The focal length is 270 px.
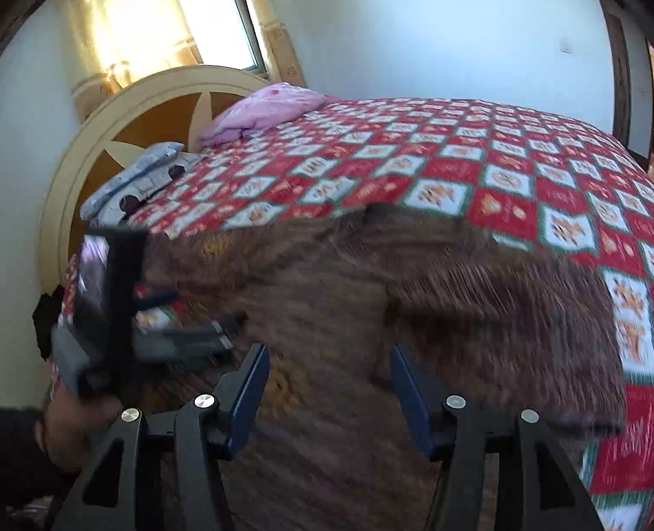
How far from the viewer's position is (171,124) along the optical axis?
105.9cm

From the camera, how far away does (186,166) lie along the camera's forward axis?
94.5 cm

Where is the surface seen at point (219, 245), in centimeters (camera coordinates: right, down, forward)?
(-16.4, -3.2, 38.3)

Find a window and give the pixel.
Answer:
(221, 25)

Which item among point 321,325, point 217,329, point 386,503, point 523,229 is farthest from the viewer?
point 523,229

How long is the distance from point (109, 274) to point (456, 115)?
0.92 m

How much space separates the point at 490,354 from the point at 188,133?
60.16 inches

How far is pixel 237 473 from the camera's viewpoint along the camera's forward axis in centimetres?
14.0

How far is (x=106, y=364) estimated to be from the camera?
109mm

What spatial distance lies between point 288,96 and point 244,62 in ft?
2.14

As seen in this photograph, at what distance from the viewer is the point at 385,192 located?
0.37 m

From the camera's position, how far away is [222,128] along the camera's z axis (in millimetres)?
1091

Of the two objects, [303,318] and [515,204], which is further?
[515,204]

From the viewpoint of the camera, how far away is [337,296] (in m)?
0.24

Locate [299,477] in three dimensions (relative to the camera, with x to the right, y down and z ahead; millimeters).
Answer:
(-18, 137, 132)

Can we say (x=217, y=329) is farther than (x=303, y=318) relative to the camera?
No

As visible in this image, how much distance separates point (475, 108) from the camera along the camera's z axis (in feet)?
2.44

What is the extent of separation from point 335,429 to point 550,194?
41.3 centimetres
